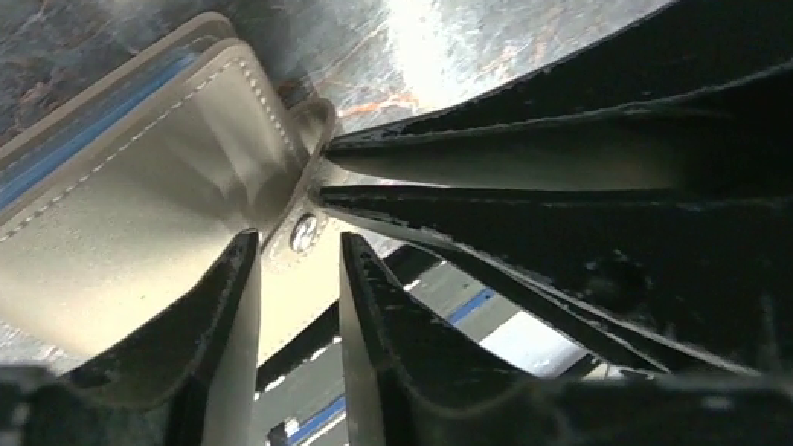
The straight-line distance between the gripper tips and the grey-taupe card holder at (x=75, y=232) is 4.8 centimetres.
